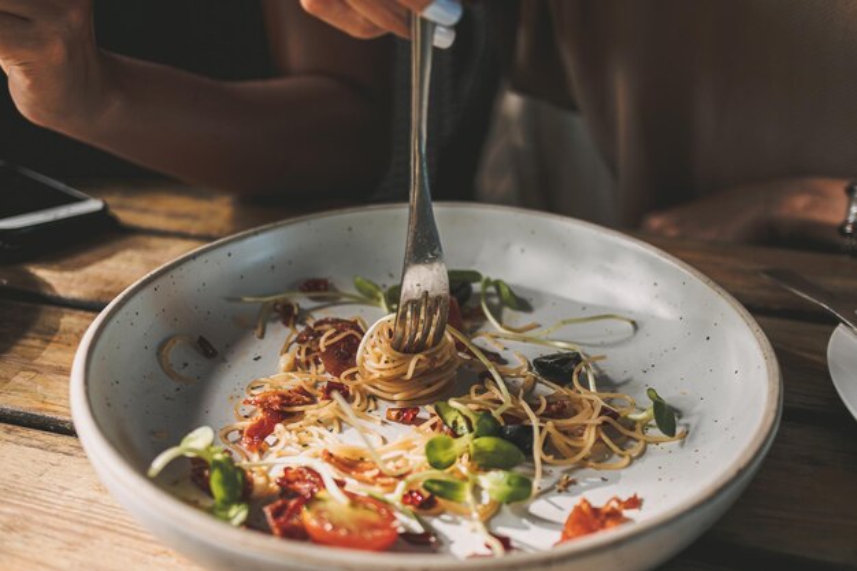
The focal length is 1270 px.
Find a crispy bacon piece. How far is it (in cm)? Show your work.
Position in the image: (597, 516)
Opposite edges: (563, 530), (641, 500)
Apparent size = sqrt((641 - 563)^2 + (530 - 500)^2) = 84 px
Physical size: about 2.7 cm
Distance from the camera = focal length * physical size / apparent size = 1270 * 2.7 / 84 = 40.8 cm
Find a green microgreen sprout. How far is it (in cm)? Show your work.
Position in the image: (216, 473)
Opposite edges: (181, 441), (248, 512)
Apparent size = sqrt((248 - 181)^2 + (512 - 441)^2) = 98 px
Physical size: about 3.1 cm
Distance from the camera = focal length * physical size / apparent size = 1270 * 3.1 / 98 = 40.2 cm
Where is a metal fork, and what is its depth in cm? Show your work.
Position in the image: (420, 223)
Opposite edges: (420, 18), (420, 349)
Apparent size = 349 - 18 = 331 px
Physical size: about 12.6 cm
Distance from the camera = focal length * physical size / apparent size = 1270 * 12.6 / 331 = 48.3 cm
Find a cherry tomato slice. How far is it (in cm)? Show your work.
Position in the image: (351, 522)
Opposite edges: (303, 515), (397, 530)
Apparent size = sqrt((397 - 303)^2 + (530 - 515)^2) = 95 px
Physical size: about 3.0 cm
Distance from the camera = focal length * physical size / apparent size = 1270 * 3.0 / 95 = 40.1 cm
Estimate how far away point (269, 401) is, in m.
0.472
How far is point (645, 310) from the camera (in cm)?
53.4
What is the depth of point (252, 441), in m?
0.452
